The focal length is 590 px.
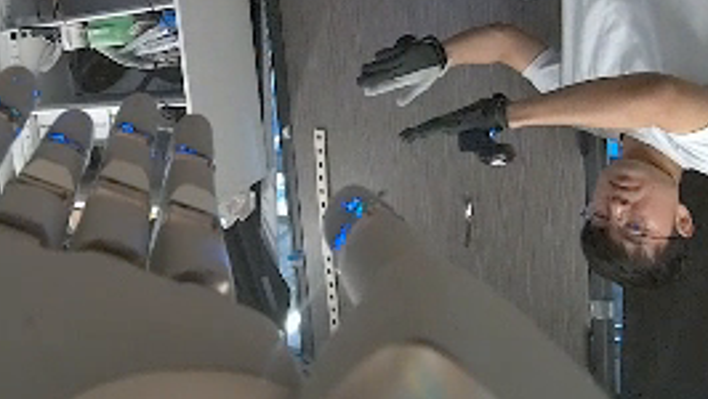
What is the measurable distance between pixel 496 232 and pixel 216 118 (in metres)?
0.875

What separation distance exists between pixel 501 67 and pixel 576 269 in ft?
1.779

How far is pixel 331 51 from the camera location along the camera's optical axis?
1.857m

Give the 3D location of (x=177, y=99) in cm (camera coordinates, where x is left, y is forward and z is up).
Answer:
(60.5, 191.7, 31.4)

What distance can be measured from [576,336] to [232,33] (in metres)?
1.276

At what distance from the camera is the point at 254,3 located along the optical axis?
6.158 ft

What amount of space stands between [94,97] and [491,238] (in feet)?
4.742

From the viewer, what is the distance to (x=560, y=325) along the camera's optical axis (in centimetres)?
187.8

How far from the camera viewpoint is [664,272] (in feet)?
4.341

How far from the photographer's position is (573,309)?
6.064 ft

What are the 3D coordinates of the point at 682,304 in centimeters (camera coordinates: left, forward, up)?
(-79.1, 175.5, -22.2)

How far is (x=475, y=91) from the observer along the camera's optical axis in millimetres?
1762

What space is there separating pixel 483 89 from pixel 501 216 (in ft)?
1.119

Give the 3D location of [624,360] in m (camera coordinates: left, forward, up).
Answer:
(-0.689, 1.857, -0.377)

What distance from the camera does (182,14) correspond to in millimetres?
1600

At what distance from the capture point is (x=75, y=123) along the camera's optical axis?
0.149 m

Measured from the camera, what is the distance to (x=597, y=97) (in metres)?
1.159

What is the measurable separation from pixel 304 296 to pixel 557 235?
869 mm
